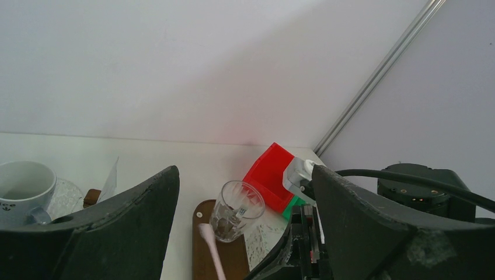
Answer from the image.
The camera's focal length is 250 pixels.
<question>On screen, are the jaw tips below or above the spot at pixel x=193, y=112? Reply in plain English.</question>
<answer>In the 2D image, the jaw tips are below the spot at pixel x=193, y=112.</answer>
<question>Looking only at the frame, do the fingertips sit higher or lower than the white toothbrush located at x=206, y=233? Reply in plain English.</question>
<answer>In the frame, the fingertips appear higher than the white toothbrush located at x=206, y=233.</answer>
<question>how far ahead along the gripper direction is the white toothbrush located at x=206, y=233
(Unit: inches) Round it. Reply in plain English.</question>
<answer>3 in along the approach axis.</answer>
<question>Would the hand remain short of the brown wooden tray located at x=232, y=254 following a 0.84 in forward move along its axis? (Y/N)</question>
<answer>Y.</answer>
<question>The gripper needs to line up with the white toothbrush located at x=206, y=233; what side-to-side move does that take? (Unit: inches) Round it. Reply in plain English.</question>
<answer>I'd say 3 in to the left.</answer>
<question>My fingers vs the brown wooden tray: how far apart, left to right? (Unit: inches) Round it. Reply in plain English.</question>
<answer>1 in to the left, more or less.</answer>
